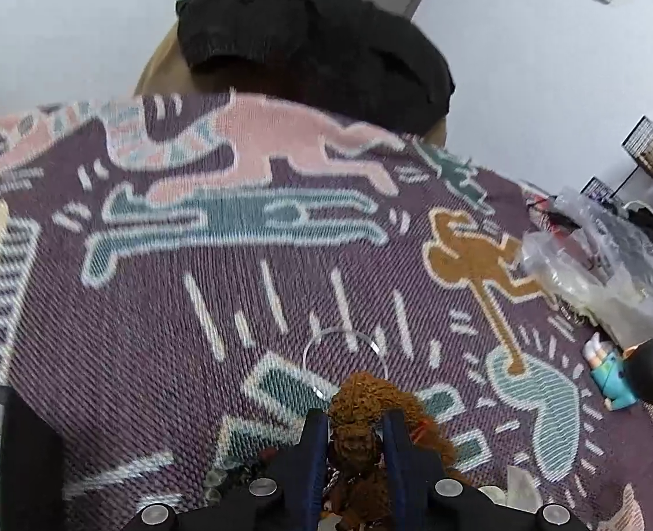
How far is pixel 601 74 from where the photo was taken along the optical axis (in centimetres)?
63.2

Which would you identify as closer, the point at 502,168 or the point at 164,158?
the point at 164,158

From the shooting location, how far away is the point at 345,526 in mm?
106

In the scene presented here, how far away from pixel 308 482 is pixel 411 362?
5.69 inches

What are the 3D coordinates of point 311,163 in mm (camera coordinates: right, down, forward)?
(-15, -98, 331)

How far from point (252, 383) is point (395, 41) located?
1.829 ft

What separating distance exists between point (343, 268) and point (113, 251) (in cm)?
15.3

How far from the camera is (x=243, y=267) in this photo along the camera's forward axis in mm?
216

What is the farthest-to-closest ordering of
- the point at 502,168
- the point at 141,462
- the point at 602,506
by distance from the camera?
the point at 502,168 → the point at 602,506 → the point at 141,462

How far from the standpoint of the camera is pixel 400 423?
10.3cm

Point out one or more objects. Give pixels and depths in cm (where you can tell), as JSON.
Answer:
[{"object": "thin silver bangle", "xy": [343, 341]}, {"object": "clear plastic bag", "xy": [610, 270]}, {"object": "patterned purple cloth", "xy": [131, 329], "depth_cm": 16.4}, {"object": "chair", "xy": [315, 46], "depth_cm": 47.6}, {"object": "brown bead bracelet", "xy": [358, 416]}]

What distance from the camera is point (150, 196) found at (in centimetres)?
23.5

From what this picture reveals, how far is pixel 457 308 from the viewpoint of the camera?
0.26 meters

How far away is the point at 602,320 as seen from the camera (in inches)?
11.09

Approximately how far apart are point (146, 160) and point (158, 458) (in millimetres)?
230

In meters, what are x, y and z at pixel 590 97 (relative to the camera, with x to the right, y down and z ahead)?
(0.670, -0.487, 0.675)

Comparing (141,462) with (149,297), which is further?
(149,297)

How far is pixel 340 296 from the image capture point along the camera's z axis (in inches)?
8.90
